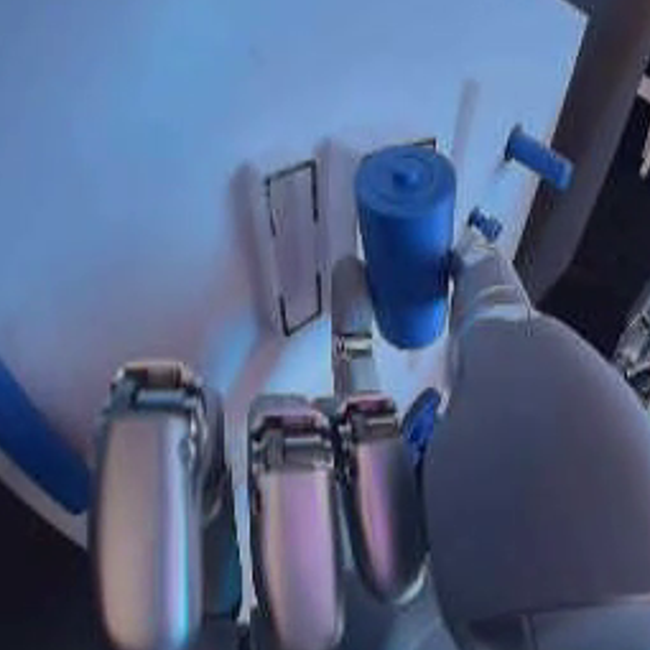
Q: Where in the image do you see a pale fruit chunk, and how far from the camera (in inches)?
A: not in frame
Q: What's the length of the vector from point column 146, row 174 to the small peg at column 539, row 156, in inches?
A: 7.9
